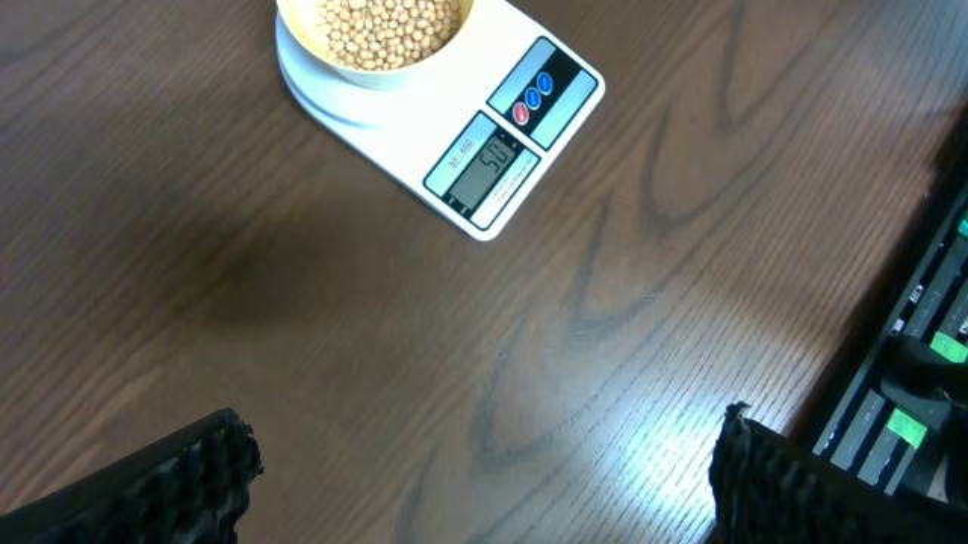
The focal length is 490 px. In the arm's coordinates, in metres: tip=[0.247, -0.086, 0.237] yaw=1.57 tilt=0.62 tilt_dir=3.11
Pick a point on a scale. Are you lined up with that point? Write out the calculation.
Scale: at (439, 123)
Going straight down, the gripper lands at: (478, 381)
Offset right in the image ≈ -0.029 m
Offset up in the image ≈ 0.177 m
Image right, in the arm's axes = (cos(yaw), sin(yaw)) = (cos(1.57), sin(1.57)) = (0.001, 1.000)
Image up, in the arm's axes = (-sin(yaw), cos(yaw)) = (-1.000, 0.001)
Move = offset right × image right + offset up × image up = -0.029 × (0.001, 1.000) + 0.177 × (-1.000, 0.001) = (-0.177, -0.029) m
Target = tip + move = (0.247, -0.086) + (-0.177, -0.029) = (0.070, -0.115) m
Length of the move = √((-0.177)² + (-0.029)²) = 0.179 m
Lined up (within 0.02 m)? 0.179 ≥ 0.02, so no
